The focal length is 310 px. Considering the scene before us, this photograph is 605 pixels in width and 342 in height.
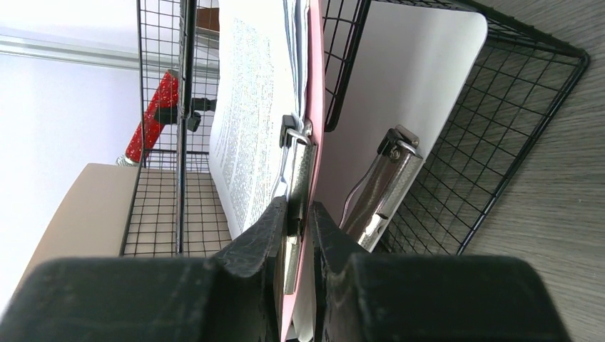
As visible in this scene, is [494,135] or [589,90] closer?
[589,90]

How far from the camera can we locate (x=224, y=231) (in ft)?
1.085

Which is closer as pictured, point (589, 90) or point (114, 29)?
point (589, 90)

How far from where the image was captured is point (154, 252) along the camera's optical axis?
0.276 metres

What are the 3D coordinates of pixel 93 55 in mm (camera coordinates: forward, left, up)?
(649, 447, 249)

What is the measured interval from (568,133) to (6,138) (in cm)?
86.8

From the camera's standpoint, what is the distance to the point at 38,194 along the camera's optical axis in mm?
632

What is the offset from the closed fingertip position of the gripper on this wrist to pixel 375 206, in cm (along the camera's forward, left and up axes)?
(3.0, -4.5, -0.3)

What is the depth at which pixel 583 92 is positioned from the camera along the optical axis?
17.1 cm

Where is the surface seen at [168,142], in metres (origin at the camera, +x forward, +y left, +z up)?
(0.557, 0.246, 0.053)

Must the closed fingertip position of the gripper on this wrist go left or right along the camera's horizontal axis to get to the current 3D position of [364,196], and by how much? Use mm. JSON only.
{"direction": "right", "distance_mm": 40}

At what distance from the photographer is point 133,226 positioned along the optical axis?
0.299 meters

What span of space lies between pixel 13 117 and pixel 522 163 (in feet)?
2.773

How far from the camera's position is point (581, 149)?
0.561 feet

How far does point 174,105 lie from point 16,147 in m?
0.377

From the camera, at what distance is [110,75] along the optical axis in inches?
26.78

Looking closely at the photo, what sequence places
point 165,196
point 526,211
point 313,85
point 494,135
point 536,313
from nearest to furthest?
point 536,313 < point 313,85 < point 526,211 < point 494,135 < point 165,196

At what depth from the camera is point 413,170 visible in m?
0.165

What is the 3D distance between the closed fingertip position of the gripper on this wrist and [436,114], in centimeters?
8.5

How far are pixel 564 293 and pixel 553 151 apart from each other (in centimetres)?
8.3

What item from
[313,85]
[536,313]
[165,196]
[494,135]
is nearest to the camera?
[536,313]

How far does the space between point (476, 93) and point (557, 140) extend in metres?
0.066

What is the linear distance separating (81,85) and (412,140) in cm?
74.9

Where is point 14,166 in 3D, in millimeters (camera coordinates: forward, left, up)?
(617, 585, 12)

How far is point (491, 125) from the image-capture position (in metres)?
0.220

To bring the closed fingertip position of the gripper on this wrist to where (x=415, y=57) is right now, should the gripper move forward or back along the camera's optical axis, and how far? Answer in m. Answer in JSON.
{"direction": "forward", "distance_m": 0.022}

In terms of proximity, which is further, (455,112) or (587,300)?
(455,112)
